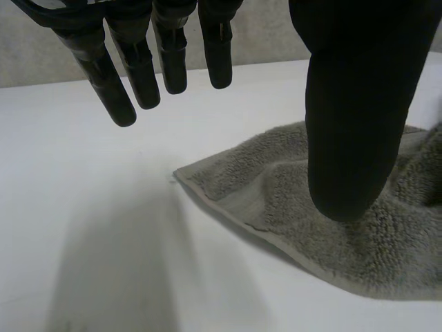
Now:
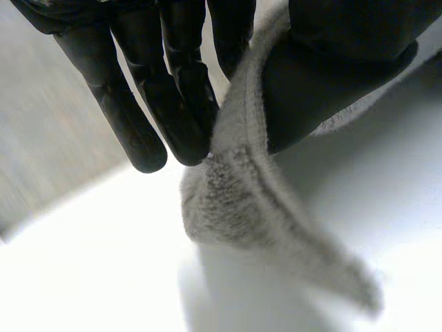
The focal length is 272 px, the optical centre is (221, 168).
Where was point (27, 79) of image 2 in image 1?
out of view
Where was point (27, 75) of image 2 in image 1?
out of view
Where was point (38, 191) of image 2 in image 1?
[17, 58]
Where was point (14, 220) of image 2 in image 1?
out of view
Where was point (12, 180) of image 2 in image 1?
out of view
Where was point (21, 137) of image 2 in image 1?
out of view
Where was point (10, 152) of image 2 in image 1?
out of view
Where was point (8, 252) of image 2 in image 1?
out of view
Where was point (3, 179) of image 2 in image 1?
out of view
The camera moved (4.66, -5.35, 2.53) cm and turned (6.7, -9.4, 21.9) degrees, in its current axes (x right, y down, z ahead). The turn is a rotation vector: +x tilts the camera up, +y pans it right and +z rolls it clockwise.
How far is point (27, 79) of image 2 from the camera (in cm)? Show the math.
In image 1: out of view, so can't triangulate
Depth ≈ 52.7 cm
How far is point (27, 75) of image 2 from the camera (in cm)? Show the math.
In image 1: out of view, so can't triangulate
Depth ≈ 52.5 cm
